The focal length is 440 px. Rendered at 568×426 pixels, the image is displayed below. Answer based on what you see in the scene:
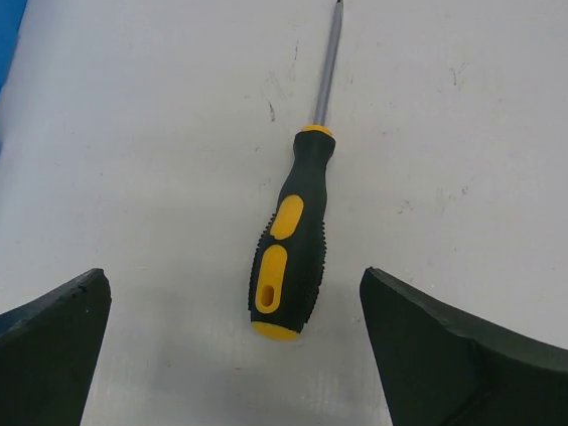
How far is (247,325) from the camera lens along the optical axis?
0.198 meters

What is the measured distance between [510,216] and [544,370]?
6.59 inches

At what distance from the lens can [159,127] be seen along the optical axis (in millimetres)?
234

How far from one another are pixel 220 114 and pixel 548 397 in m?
0.204

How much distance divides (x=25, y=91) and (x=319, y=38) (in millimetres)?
175

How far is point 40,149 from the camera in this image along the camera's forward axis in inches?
9.03

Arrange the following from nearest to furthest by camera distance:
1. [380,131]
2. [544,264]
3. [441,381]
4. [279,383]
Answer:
[441,381] → [279,383] → [544,264] → [380,131]

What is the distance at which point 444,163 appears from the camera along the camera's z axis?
0.749ft

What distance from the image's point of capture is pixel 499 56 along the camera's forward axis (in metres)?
0.252

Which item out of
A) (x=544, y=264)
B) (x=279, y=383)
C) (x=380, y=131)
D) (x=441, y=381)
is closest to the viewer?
(x=441, y=381)

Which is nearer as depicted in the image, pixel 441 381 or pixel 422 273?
pixel 441 381

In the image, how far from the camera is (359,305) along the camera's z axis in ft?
0.663

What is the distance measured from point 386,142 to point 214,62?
0.107 metres

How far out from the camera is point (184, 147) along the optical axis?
0.230 metres

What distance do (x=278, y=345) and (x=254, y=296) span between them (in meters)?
0.033

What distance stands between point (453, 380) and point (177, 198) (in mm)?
162

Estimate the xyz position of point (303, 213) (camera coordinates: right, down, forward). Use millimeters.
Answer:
(8, 0, 191)

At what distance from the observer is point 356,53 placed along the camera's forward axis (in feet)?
0.827

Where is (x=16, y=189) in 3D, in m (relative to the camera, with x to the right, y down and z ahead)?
(-0.144, -0.013, 0.220)

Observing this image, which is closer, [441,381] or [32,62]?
[441,381]

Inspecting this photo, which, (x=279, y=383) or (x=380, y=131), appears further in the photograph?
(x=380, y=131)

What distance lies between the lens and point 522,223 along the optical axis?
8.56 inches

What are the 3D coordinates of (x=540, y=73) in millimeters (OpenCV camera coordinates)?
(136, -75, 248)
